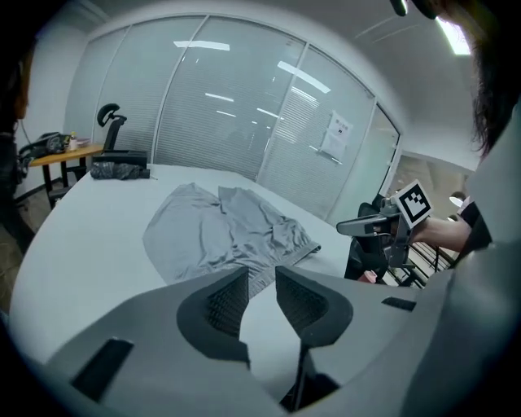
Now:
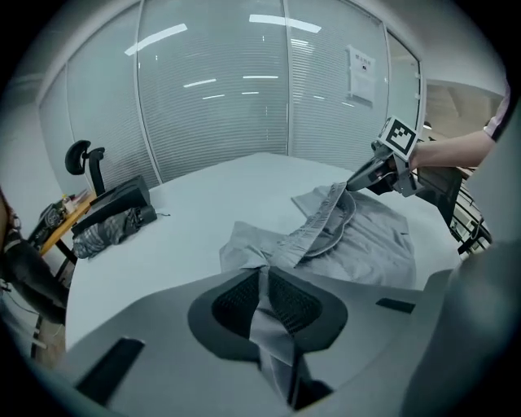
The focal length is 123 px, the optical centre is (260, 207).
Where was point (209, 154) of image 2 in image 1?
[199, 156]
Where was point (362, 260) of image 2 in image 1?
[238, 217]
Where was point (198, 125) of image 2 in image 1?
[200, 132]
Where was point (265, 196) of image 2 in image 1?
[214, 187]
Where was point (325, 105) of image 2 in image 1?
[297, 152]
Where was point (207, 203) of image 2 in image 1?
[181, 179]
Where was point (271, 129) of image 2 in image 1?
[250, 156]
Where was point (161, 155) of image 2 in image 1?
[163, 141]
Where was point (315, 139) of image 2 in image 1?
[281, 175]
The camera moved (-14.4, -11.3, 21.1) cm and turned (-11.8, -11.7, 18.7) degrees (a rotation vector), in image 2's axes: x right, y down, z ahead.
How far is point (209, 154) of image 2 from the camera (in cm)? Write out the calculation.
Match in image 1: (199, 156)
Lens distortion: too large to triangulate
Depth ~ 82.6 cm
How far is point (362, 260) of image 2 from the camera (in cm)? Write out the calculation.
Match in image 1: (238, 217)
Lens distortion: too large to triangulate
Depth ~ 14.4 cm
